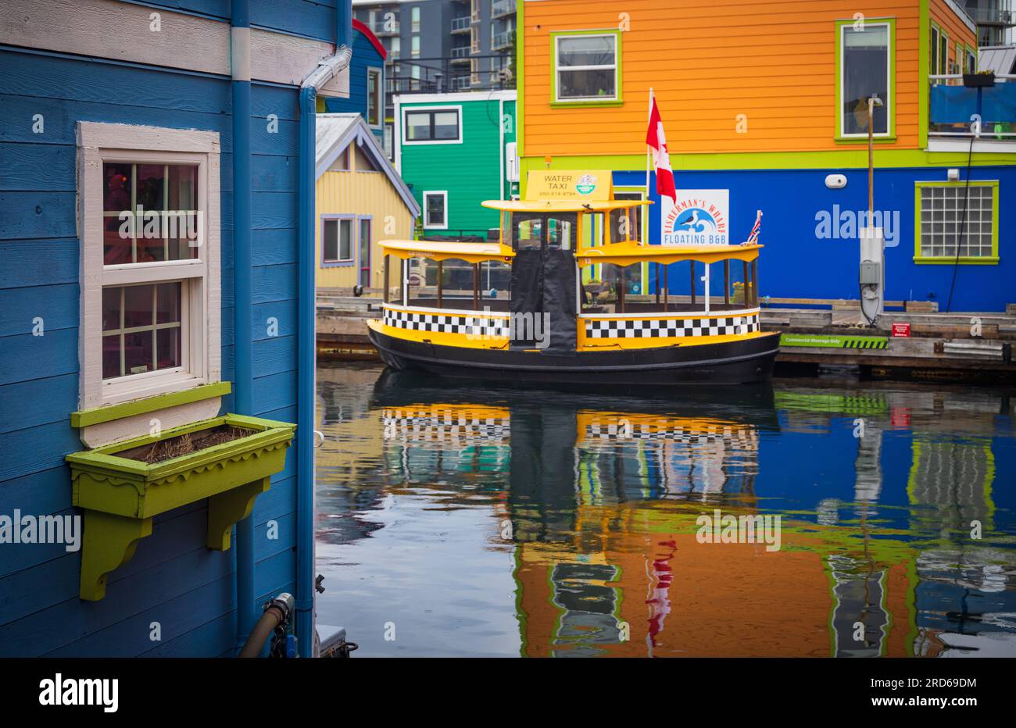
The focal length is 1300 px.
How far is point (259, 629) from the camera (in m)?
6.67
